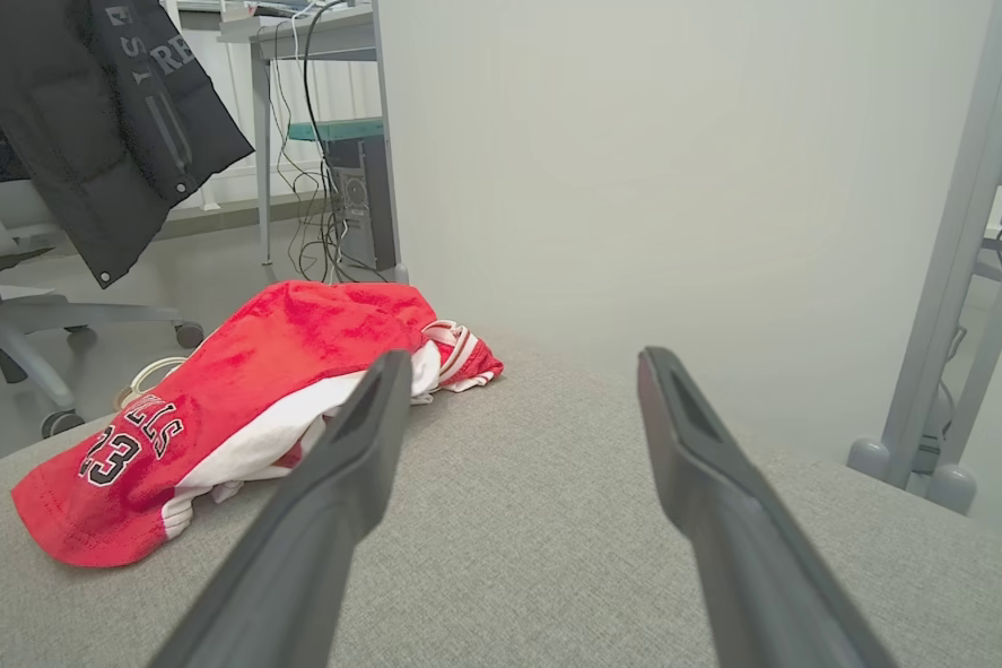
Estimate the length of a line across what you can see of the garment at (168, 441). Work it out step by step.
Real span ≈ 31.6 cm
Edge pixels: (20, 517), (430, 308)
Span in the image = √((430 − 20)² + (517 − 308)²) = 460 px
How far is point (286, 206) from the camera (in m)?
2.31
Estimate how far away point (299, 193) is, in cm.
234.1
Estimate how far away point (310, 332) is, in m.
0.41
